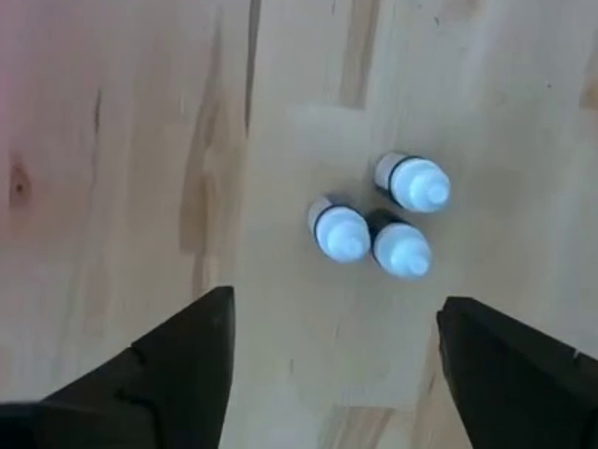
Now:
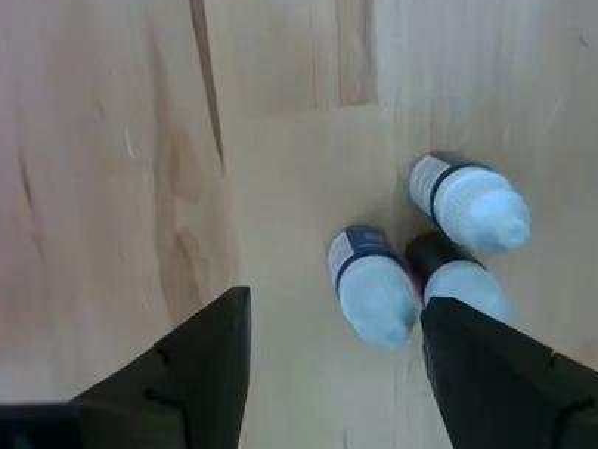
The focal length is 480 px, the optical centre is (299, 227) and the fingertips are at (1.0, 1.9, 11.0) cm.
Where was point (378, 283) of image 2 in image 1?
[344, 226]
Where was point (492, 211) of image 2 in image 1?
[425, 181]
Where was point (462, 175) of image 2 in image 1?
[412, 161]
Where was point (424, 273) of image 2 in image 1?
[377, 227]
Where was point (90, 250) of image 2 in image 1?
[133, 174]
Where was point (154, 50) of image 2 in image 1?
[216, 43]
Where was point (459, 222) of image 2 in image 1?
[404, 190]
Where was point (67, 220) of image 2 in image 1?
[121, 148]
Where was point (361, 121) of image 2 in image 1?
[350, 120]
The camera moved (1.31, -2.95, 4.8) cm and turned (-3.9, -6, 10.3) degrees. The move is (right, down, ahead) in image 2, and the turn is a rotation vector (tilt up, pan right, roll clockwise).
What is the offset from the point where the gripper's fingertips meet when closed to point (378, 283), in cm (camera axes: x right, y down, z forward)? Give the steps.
Same point in image 1: (344, 226)
Lens distortion: small
With the camera's turn undone = (344, 226) rotated by (3.9, 6, -10.3) degrees = (391, 180)
Shift in y = 180 − 283 = -103 px
Pixels from centre = 180 − 227 = -47 px
Depth = (focal length × move down − pixels from centre × move ahead) / shift = (480 × (-2.95) − (-47) × 4.8) / (-103) = (-1416 − (-225.6)) / (-103) = -1190.4 / (-103) = 11.6 cm
Right of the camera = (x − centre x) × depth / focal length = (378 − 299) × 11.6 / 480 = 1.9 cm
Down from the camera = (y − centre y) × depth / focal length = (283 − 227) × 11.6 / 480 = 1.4 cm
From the fingertips = (right, down, depth) − fingertips = (1.9, 1.4, 11.6) − (1.0, 1.9, 11.0) = (0.9, -0.5, 0.6) cm
Between the fingers? maybe
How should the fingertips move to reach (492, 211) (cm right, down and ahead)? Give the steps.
Same point in image 1: (425, 181)
Lens distortion: small
With the camera's turn undone = (425, 181) rotated by (3.9, 6, -10.3) degrees = (468, 118)
Shift in y = 118 − 211 = -93 px
Pixels from centre = 118 − 227 = -109 px
Depth = (focal length × move down − pixels from centre × move ahead) / shift = (480 × (-2.95) − (-109) × 4.8) / (-93) = (-1416 − (-523.2)) / (-93) = -892.8 / (-93) = 9.6 cm
Right of the camera = (x − centre x) × depth / focal length = (492 − 299) × 9.6 / 480 = 3.9 cm
Down from the camera = (y − centre y) × depth / focal length = (211 − 227) × 9.6 / 480 = -0.3 cm
From the fingertips = (right, down, depth) − fingertips = (3.9, -0.3, 9.6) − (1.0, 1.9, 11.0) = (2.9, -2.2, -1.4) cm
Between the fingers? no
